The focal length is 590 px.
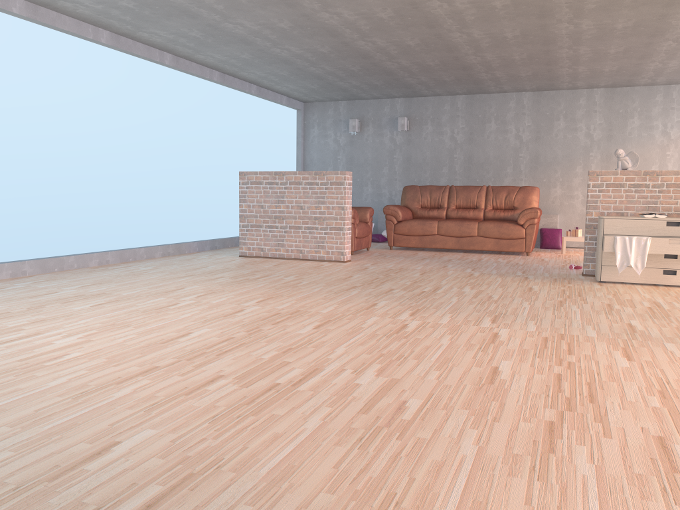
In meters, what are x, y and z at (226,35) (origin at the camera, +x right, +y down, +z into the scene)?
(-1.22, -2.36, 6.32)

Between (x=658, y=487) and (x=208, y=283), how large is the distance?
4.08m

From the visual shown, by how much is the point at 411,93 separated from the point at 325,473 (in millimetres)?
8811

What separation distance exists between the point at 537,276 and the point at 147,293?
12.1ft

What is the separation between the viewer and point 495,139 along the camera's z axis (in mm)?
9633

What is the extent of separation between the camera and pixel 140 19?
5.79 meters

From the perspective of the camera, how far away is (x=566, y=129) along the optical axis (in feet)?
30.3

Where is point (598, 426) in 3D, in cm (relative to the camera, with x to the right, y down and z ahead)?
(87, 58, 199)

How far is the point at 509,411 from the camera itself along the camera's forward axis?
212 centimetres

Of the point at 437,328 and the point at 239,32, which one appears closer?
the point at 437,328

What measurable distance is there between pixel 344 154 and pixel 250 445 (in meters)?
9.12

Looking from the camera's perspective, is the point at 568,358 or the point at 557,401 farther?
the point at 568,358

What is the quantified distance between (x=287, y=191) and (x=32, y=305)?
3.55 meters

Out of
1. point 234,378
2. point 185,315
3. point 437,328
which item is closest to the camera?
point 234,378

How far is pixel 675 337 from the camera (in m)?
3.32

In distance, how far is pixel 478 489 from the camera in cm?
155

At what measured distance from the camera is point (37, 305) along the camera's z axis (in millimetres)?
4012

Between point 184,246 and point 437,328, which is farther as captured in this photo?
point 184,246

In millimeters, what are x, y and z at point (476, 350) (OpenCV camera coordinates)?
(689, 481, 2974)

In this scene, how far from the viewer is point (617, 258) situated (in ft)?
17.0

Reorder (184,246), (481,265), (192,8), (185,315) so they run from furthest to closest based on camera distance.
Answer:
(184,246), (481,265), (192,8), (185,315)

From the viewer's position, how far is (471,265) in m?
6.77

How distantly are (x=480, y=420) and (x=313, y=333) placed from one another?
4.62 ft
